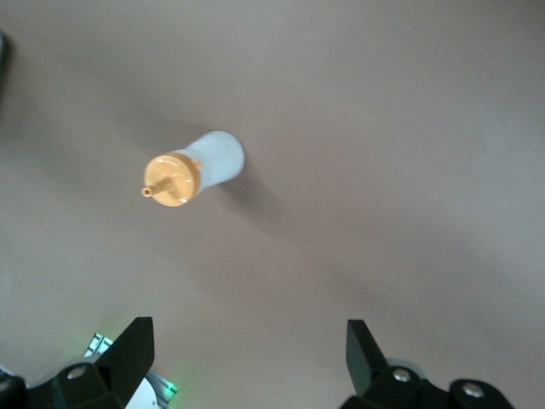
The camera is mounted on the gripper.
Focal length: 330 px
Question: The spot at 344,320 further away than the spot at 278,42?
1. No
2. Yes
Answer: 2.

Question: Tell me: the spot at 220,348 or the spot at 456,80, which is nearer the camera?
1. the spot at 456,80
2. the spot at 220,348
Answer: 1.

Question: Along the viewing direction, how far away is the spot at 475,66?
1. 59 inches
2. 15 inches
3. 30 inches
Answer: 2.

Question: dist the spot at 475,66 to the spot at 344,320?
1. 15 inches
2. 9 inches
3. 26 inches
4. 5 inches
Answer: 1.

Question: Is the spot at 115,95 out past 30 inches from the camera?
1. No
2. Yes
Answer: 1.

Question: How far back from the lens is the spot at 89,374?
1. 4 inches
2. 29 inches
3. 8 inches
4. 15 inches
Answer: 1.

